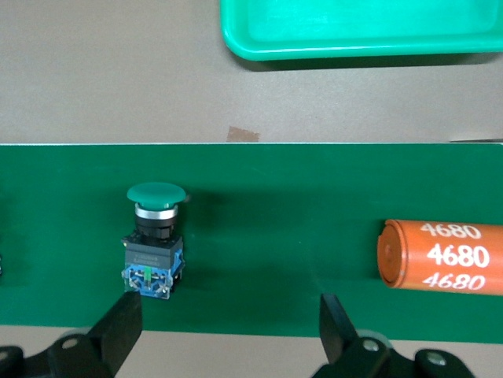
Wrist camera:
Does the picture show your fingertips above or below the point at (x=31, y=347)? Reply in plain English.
The fingertips appear above the point at (x=31, y=347) in the picture.
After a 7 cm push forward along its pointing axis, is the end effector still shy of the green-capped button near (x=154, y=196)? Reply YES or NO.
NO
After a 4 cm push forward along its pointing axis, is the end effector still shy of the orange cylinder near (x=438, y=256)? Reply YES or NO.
NO
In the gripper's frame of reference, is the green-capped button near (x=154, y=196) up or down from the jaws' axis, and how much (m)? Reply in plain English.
The up/down move of the end effector in its own frame that lines it up with the green-capped button near (x=154, y=196) is 0.051 m up.
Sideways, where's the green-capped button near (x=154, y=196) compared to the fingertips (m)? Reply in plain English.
I need to move sideways to line up with the green-capped button near (x=154, y=196), and the move is 0.056 m to the left.
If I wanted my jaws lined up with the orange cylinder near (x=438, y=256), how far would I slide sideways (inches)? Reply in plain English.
The left-right offset of the orange cylinder near (x=438, y=256) with respect to the end effector is 4.9 in to the right.
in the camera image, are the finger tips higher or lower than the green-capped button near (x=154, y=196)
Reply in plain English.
The finger tips are lower in the camera image.
